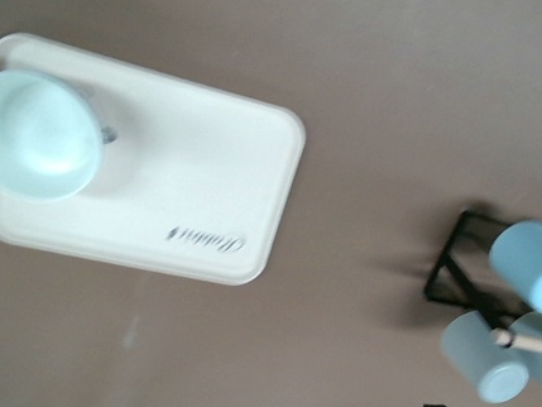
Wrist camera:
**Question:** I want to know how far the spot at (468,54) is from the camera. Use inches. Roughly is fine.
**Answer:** 20 inches.

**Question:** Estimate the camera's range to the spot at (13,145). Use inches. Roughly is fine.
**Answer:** 20 inches.

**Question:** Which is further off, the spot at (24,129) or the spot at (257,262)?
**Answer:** The spot at (257,262).

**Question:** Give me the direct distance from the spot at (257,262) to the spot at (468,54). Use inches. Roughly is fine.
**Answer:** 13 inches.

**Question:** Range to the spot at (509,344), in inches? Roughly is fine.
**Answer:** 18 inches.

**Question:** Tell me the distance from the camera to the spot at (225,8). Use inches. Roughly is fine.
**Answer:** 19 inches.

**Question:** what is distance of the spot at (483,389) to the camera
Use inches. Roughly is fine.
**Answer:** 19 inches.

